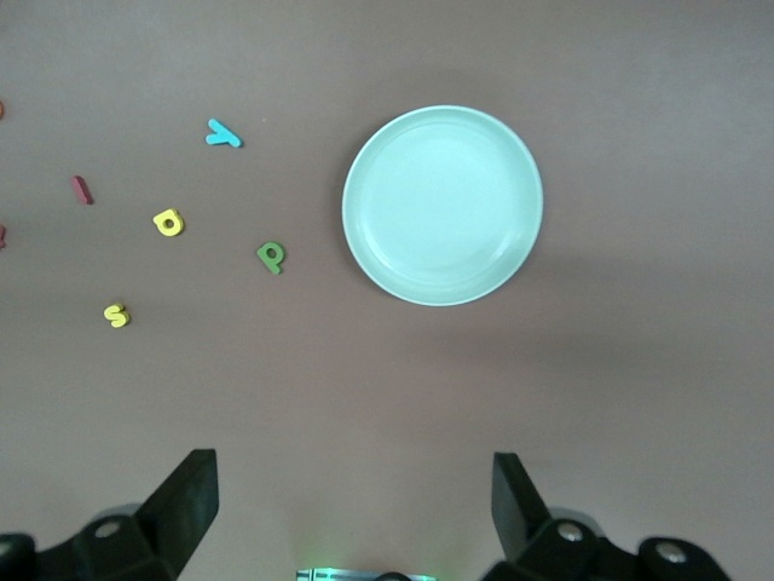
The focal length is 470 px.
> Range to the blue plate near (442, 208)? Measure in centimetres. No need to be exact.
48 cm
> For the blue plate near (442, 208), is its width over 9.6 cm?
yep
